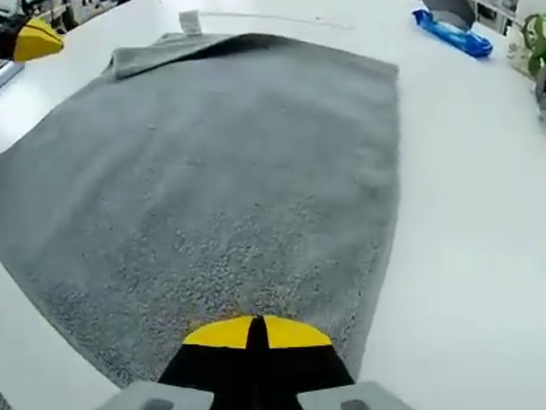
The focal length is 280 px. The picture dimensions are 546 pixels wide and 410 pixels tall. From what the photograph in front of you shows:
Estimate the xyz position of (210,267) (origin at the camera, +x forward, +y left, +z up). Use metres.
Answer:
(0.139, 0.032, -0.033)

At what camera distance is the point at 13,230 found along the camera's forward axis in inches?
5.67

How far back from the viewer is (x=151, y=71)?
273mm

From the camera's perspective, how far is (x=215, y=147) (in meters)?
0.192

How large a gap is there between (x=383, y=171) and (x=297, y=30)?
0.934 feet

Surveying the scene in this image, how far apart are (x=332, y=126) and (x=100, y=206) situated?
0.180 metres

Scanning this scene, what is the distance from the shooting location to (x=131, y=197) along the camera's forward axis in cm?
16.4

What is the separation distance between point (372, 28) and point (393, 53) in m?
0.110

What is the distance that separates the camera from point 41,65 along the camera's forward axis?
367 millimetres

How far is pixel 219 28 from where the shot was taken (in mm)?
359

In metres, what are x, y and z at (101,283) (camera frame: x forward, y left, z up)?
(0.129, 0.094, -0.045)

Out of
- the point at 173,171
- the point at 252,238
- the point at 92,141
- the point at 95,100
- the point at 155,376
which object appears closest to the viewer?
the point at 155,376

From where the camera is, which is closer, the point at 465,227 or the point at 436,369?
the point at 436,369

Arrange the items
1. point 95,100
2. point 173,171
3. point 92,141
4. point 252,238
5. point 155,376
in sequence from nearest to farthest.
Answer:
1. point 155,376
2. point 252,238
3. point 173,171
4. point 92,141
5. point 95,100

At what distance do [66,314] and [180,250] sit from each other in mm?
81

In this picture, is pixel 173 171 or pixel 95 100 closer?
pixel 173 171

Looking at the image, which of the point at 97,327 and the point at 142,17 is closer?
the point at 97,327

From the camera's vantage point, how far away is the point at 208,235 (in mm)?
150

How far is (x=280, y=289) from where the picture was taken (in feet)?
0.439

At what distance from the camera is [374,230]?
154 mm

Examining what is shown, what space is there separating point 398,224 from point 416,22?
0.530 m

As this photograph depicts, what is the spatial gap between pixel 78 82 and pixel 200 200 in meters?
0.296

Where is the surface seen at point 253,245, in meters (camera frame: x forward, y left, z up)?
(0.148, 0.010, -0.021)
